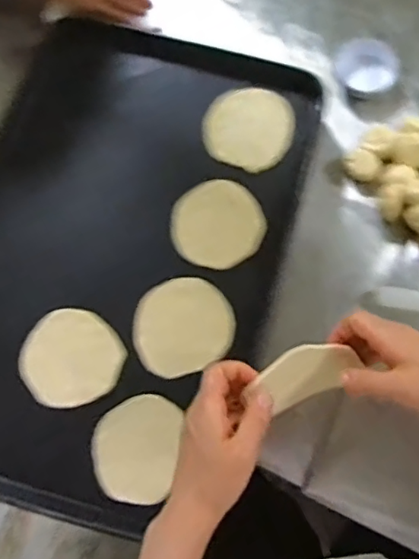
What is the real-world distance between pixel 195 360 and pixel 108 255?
0.224 meters

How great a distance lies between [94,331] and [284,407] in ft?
0.915

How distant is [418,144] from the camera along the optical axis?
705 millimetres

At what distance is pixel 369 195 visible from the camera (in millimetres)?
742

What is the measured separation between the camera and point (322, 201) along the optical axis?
0.745m

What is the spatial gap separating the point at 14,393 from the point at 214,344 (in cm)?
25.1

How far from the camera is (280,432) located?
0.676 metres

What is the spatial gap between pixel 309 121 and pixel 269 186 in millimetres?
108

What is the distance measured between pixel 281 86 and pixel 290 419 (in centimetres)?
42.8

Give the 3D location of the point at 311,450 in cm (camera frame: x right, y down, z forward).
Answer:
(12.5, 20.5, 67.6)

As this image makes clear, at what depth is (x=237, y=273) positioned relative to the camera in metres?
0.692

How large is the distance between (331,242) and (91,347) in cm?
34.0

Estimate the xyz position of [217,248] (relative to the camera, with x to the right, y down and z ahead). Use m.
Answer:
(0.012, -0.040, 0.689)

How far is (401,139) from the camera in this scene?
2.333 feet

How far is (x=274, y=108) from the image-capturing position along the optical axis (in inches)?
27.78

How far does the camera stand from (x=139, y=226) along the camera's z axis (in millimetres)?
792

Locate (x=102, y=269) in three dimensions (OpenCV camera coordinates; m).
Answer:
(-0.143, -0.016, 0.783)

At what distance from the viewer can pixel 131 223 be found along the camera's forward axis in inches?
31.19
